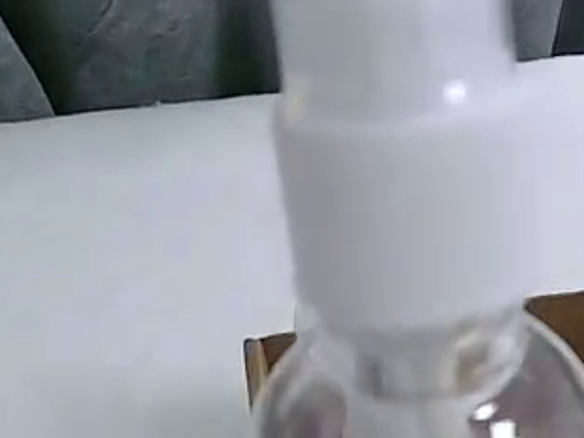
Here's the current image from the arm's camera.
Report the depth value at the point at (88, 90). Tell me briefly. Roughly 494 millimeters from the viewpoint.
Please tell me the depth of the point at (244, 238) as seen from the camera. Tell me briefly. About 377 millimeters from the camera.
Who's closer to the camera, the point at (188, 240) or the point at (575, 311)? Tell me briefly. The point at (575, 311), by the look of it.
Find the real distance, not the image one, between the point at (178, 14) and the point at (549, 410). Answer in a sentence. It comes to 379 millimeters.
Looking from the camera, how much further away is the point at (178, 14) than the point at (549, 410)? Answer in a sentence. The point at (178, 14) is farther by 342 millimeters.
What's the camera's distance to the point at (165, 130)? Tell me briefly. Close to 451 millimeters.
Could you work out the distance between the point at (188, 240) and the point at (165, 130)? Tell me briefly. ~91 millimeters
